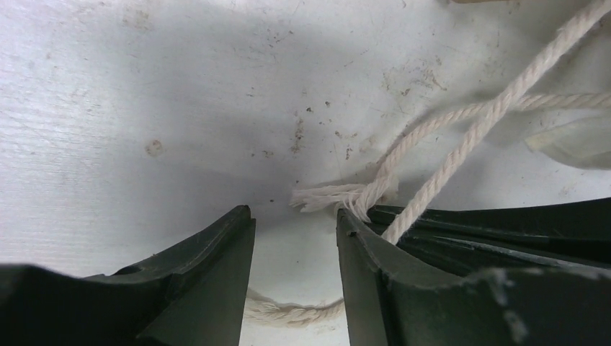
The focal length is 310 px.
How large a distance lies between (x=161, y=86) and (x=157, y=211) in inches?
2.12

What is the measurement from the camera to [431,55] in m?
0.15

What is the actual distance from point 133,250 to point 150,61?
0.08 m

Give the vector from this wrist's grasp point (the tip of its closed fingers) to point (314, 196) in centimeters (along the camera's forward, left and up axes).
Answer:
(1.4, -1.1, 0.7)

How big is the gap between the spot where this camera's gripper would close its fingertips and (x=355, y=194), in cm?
3.7

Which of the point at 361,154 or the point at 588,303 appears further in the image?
the point at 361,154

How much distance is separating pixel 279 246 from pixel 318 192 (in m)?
0.04

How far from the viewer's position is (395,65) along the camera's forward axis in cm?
14.9

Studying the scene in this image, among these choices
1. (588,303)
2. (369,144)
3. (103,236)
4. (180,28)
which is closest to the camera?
(588,303)

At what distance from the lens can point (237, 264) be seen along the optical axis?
0.369ft

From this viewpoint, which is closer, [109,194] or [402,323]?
[402,323]

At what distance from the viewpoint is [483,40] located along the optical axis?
0.16 metres

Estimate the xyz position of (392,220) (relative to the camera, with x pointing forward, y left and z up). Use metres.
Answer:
(0.144, -0.041, -0.020)

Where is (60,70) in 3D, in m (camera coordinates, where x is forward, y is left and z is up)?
(0.104, 0.082, 0.036)

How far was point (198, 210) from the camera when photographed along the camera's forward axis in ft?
0.47

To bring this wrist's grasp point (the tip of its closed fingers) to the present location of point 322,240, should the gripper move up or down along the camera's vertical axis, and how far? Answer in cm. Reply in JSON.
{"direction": "down", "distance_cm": 1.9}

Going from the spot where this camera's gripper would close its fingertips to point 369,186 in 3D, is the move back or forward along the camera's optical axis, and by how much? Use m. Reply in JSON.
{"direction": "forward", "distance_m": 0.019}

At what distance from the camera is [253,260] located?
0.17 m

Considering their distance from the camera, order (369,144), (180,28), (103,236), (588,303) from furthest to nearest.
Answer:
1. (369,144)
2. (103,236)
3. (180,28)
4. (588,303)

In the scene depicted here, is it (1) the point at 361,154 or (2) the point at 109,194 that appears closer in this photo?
(2) the point at 109,194

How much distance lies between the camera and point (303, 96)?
0.14 m

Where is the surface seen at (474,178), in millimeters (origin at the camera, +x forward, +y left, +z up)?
(204, -113, -1)

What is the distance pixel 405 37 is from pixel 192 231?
0.442 ft

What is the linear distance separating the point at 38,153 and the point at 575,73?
290 mm

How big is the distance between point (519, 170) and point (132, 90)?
0.24 meters

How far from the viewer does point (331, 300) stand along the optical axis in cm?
20.3

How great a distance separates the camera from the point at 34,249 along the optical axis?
12.4 cm
